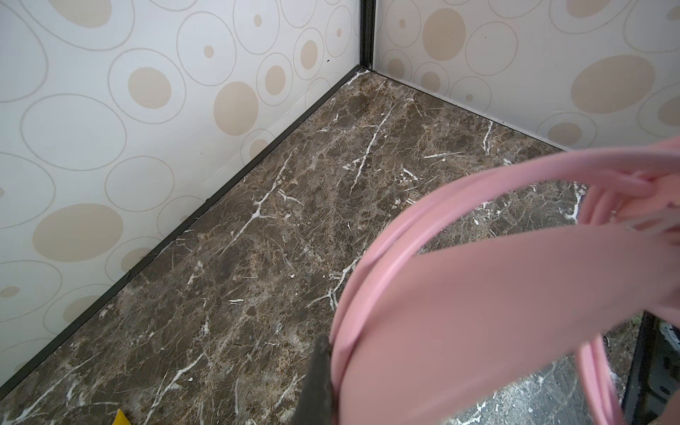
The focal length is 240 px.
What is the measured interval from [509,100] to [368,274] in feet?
2.27

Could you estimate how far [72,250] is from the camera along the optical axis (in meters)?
0.39

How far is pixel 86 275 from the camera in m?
0.43

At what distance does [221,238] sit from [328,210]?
0.22 metres

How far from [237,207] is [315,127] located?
0.26 m

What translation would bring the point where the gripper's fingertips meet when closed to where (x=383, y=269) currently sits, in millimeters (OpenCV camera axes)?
(14, -35, -24)

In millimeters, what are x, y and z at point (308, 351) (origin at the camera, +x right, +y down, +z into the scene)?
(-44, 203, 370)

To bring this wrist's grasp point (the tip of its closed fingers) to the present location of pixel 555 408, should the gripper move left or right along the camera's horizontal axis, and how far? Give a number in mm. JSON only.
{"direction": "right", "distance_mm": 292}

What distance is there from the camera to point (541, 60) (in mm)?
484

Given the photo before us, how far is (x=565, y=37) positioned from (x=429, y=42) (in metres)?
0.27

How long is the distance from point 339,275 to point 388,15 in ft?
2.06

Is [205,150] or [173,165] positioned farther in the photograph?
[205,150]

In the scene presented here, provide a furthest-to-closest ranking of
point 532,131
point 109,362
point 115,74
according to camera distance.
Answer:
1. point 532,131
2. point 109,362
3. point 115,74

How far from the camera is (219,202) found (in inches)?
20.25

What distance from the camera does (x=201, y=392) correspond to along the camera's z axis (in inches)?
14.06

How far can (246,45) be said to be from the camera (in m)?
0.45

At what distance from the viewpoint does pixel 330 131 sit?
583 millimetres

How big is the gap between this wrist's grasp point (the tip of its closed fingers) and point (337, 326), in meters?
0.02

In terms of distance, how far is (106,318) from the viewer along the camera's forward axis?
420mm

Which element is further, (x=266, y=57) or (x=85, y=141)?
(x=266, y=57)

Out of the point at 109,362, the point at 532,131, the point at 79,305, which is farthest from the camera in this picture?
the point at 532,131

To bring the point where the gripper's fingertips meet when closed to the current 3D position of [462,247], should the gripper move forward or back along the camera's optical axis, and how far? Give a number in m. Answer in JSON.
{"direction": "back", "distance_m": 0.019}

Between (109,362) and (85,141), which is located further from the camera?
(109,362)

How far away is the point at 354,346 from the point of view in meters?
0.07

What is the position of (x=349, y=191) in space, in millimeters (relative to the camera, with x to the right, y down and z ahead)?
(26, -40, 498)

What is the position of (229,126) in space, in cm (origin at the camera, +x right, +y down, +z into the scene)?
(-22.9, -17.1, 50.7)

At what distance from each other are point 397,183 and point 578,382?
15.05 inches
